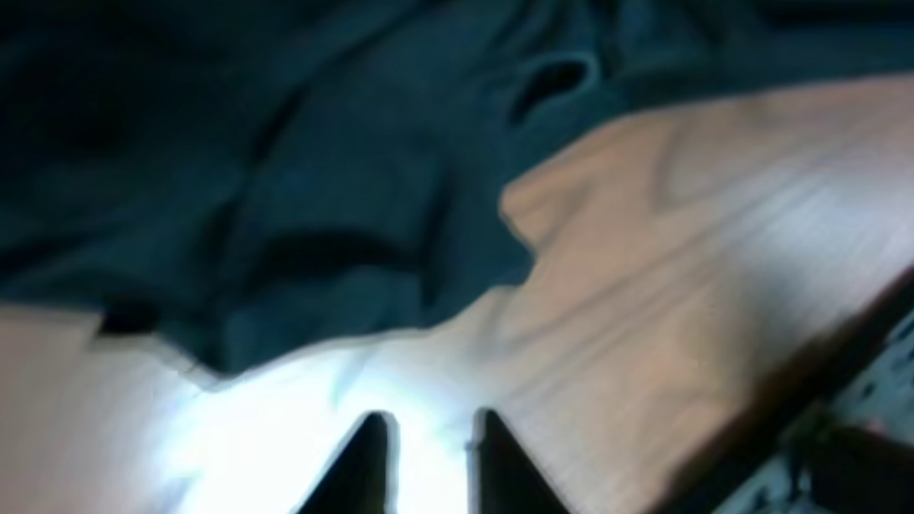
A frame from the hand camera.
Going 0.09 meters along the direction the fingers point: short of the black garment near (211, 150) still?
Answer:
Yes
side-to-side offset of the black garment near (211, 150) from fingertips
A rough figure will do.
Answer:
About 9 centimeters left.
